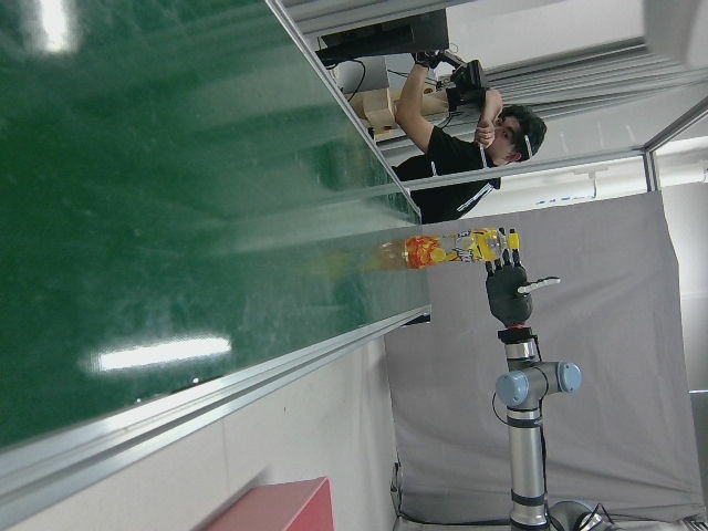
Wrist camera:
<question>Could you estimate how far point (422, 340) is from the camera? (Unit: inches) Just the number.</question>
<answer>67.7</answer>
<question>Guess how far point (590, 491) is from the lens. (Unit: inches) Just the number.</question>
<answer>62.2</answer>
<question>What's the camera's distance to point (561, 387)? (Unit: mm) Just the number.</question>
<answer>1204</answer>
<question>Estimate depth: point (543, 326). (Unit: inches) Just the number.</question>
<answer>64.4</answer>
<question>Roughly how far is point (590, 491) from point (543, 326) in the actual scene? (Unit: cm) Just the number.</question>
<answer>52.3</answer>
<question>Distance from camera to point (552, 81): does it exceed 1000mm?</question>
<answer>Yes</answer>
